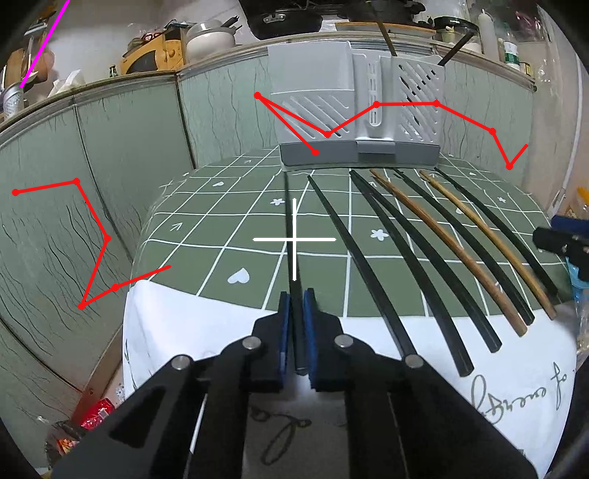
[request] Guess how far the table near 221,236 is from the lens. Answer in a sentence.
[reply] The camera is separated from the table near 221,236 by 19.0 cm.
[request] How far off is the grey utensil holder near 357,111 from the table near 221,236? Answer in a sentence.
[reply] The table near 221,236 and the grey utensil holder near 357,111 sit about 22.6 cm from each other.
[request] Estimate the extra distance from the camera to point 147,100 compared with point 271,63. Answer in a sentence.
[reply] Measured from the camera, point 147,100 sits behind point 271,63 by 29.8 cm.
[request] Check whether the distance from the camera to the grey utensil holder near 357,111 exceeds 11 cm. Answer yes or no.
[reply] yes
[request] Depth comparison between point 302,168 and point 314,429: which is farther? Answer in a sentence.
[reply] Looking at point 302,168 and point 314,429, the one further back is point 302,168.
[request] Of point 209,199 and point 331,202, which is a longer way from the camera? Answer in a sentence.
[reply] Of the two, point 209,199 and point 331,202, the farther is point 209,199.
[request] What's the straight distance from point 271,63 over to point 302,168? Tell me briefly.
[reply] Between point 271,63 and point 302,168, the distance is 15.6 cm.
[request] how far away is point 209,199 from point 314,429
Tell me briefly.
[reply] Straight-line distance, point 314,429 to point 209,199: 24.8 cm.
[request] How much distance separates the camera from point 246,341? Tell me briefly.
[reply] The picture puts point 246,341 at a depth of 7.9 cm.
